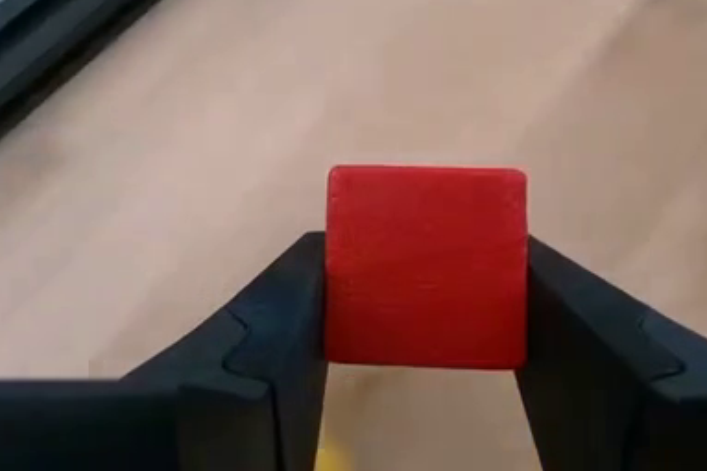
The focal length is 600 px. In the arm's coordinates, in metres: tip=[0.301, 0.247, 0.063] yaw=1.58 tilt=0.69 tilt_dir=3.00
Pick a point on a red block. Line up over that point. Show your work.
Red block: at (427, 266)
Where the gripper would land: (414, 271)
Gap right in the picture ≈ -0.003 m
Gap up in the picture ≈ -0.004 m
Picture right, in the arm's axes = (cos(yaw), sin(yaw)) = (cos(1.58), sin(1.58)) = (-0.009, 1.000)
Picture up, in the arm's axes = (-sin(yaw), cos(yaw)) = (-1.000, -0.009)
Move = gap right · picture right + gap up · picture up = -0.003 · (-0.009, 1.000) + (-0.004) · (-1.000, -0.009) = (0.004, -0.003) m
Target = tip + move = (0.301, 0.247) + (0.004, -0.003) = (0.305, 0.244) m
Length of the move = √(0.004² + (-0.003)²) = 0.005 m
Lined up to begin with (within 0.02 m)? 0.005 < 0.02, so yes
